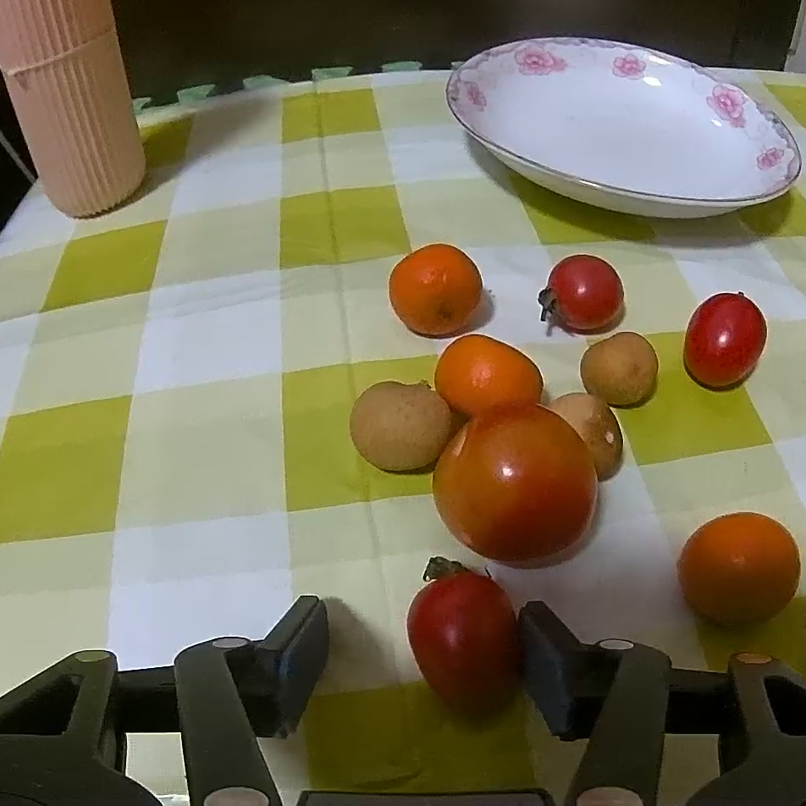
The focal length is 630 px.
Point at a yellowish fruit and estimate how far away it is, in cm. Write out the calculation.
Pixel: (397, 423)
Opposite edges: (398, 472), (404, 384)
Size in pixels = √((404 − 398)² + (472 − 384)²) = 88 px
Real size ≈ 2.6 cm
Depth = focal length × real size / size in pixels = 630 × 2.6 / 88 = 18.6 cm
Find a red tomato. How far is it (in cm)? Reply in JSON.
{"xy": [726, 332], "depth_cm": 20.0}
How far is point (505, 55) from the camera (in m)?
0.30
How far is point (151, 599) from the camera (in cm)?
17.0
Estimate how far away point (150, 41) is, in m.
0.32
